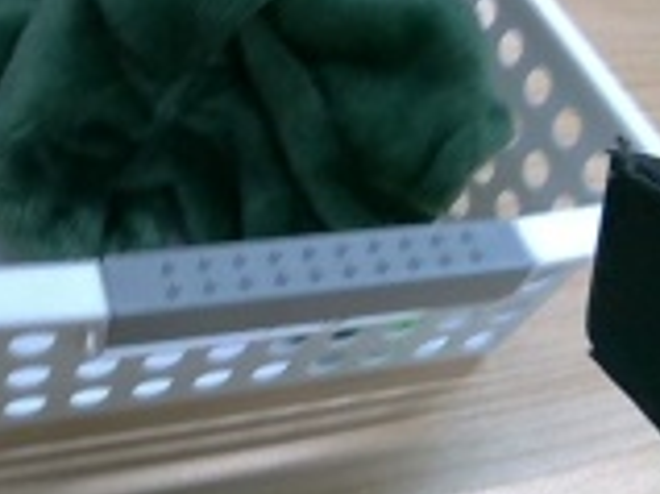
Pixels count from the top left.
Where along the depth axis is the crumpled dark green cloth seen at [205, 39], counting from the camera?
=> about 19 centimeters
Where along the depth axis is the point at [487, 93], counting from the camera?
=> about 21 centimeters
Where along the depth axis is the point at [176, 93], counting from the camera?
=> about 20 centimeters
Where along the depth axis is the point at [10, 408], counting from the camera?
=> about 19 centimeters
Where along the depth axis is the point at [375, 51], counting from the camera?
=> about 21 centimeters
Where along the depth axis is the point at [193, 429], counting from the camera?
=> about 22 centimeters
